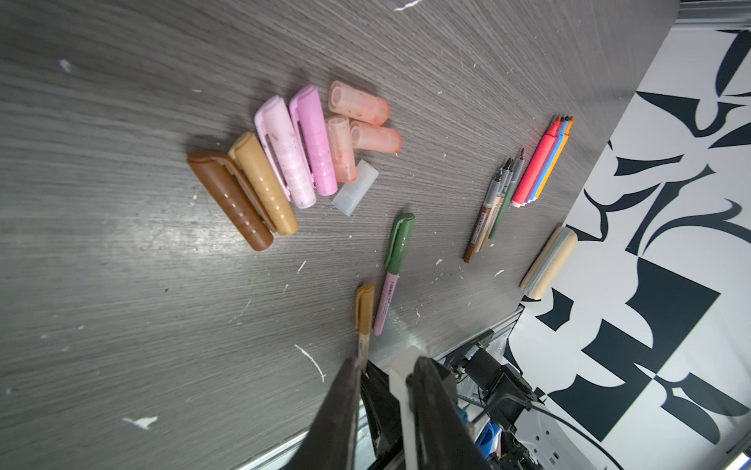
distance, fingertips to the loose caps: 110 millimetres
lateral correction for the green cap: Right
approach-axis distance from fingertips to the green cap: 146 millimetres
